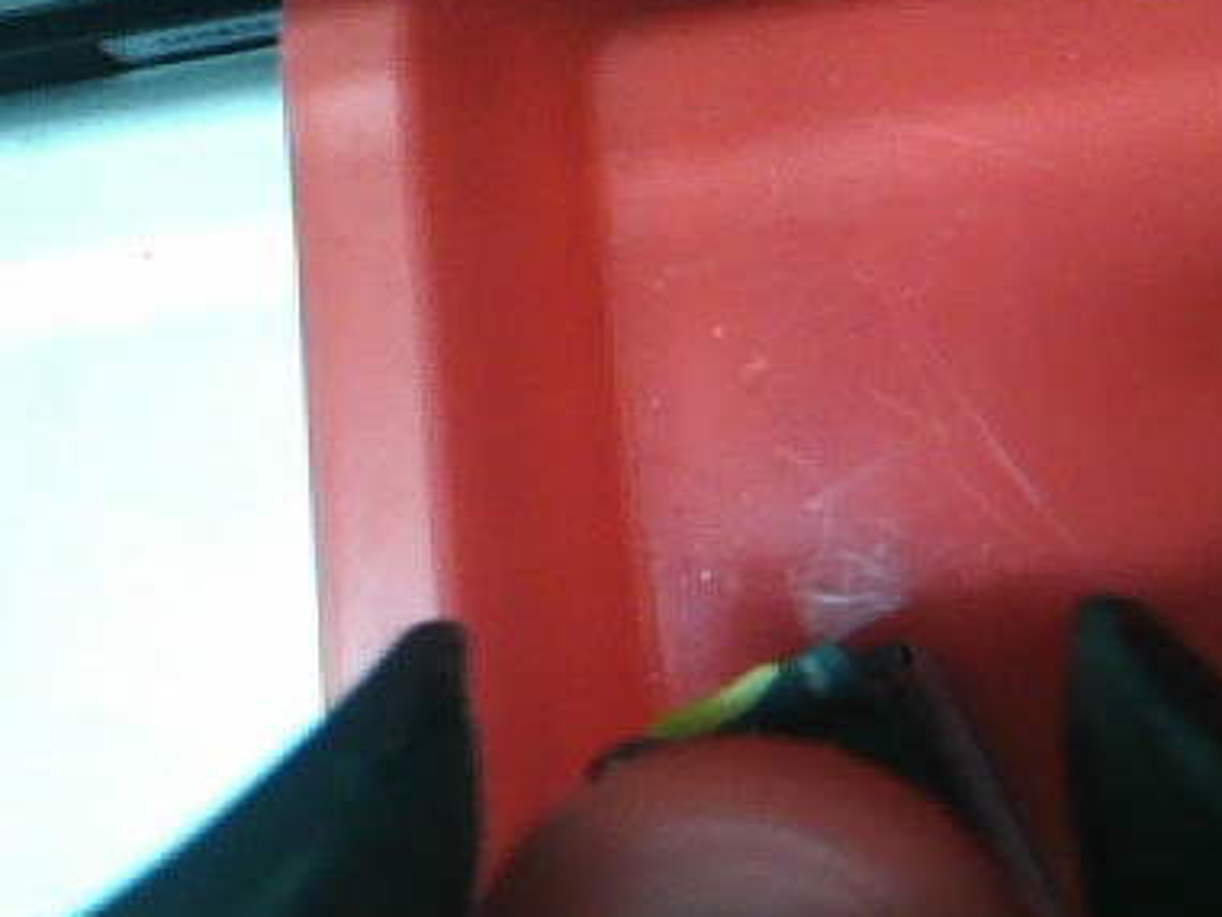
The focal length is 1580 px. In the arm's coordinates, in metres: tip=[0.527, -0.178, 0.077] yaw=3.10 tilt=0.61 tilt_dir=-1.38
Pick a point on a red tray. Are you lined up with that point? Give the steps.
Red tray: at (940, 223)
Going straight down, the gripper lands at: (802, 735)
Offset right in the picture ≈ 0.009 m
Offset up in the picture ≈ 0.052 m
Picture right, in the arm's axes = (cos(yaw), sin(yaw)) = (cos(3.10), sin(3.10)) = (-0.999, 0.042)
Picture up, in the arm's axes = (-sin(yaw), cos(yaw)) = (-0.042, -0.999)
Move = offset right * picture right + offset up * picture up = 0.009 * (-0.999, 0.042) + 0.052 * (-0.042, -0.999) = (-0.011, -0.052) m
Goal = tip + move = (0.527, -0.178) + (-0.011, -0.052) = (0.516, -0.230) m
Length of the move = sqrt((-0.011)^2 + (-0.052)^2) = 0.053 m
Lined up (within 0.02 m)? 0.053 >= 0.02, so no
